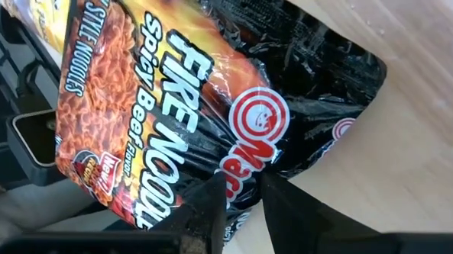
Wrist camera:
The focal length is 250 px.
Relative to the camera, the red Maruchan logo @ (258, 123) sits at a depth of 4 inches.
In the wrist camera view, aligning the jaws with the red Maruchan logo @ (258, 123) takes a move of 0 inches right and 1 inch up.
